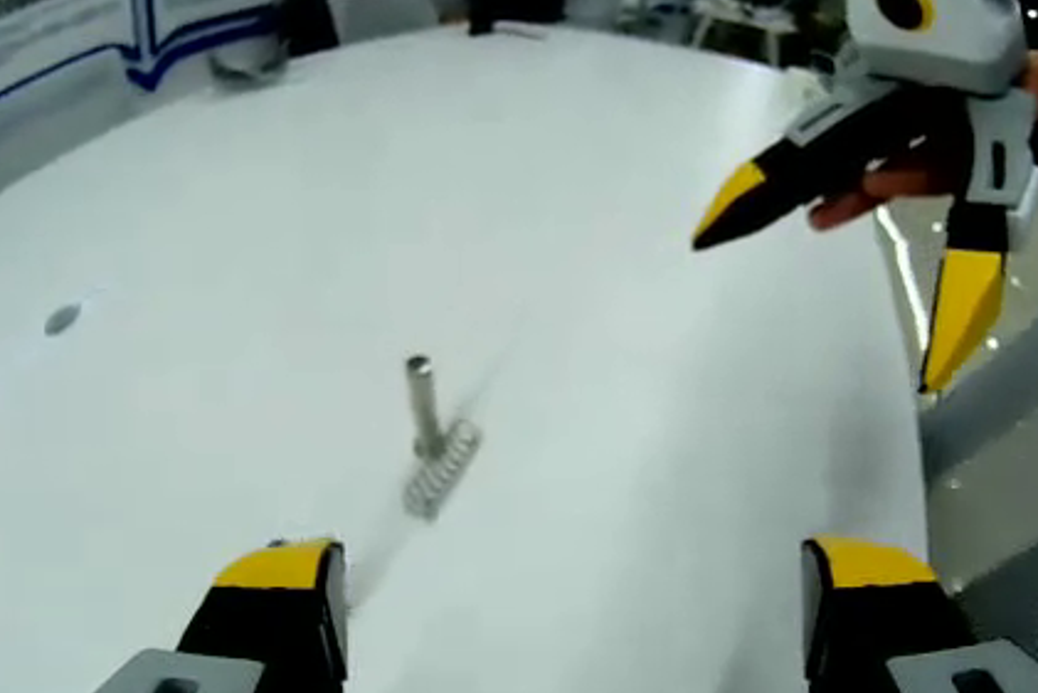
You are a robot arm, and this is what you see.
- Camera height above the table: 209 millimetres
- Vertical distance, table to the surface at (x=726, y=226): 106 millimetres
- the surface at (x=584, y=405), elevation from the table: 0 millimetres
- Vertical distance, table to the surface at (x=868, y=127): 166 millimetres
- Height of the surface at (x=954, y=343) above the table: 139 millimetres
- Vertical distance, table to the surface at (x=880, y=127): 167 millimetres
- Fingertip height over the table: 94 millimetres
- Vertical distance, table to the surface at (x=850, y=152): 152 millimetres
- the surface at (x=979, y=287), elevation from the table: 152 millimetres
